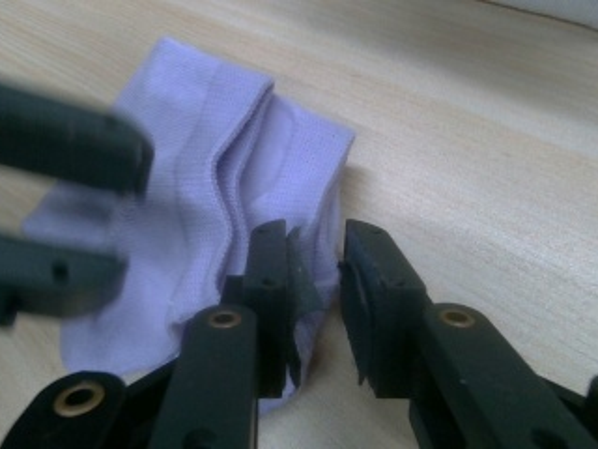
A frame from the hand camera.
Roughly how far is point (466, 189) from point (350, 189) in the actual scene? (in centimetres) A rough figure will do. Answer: Approx. 3 centimetres.
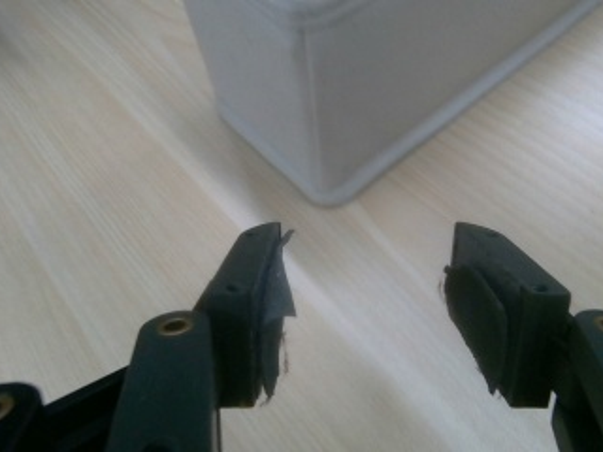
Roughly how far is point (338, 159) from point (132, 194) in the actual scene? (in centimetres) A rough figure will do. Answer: Approx. 11 centimetres.
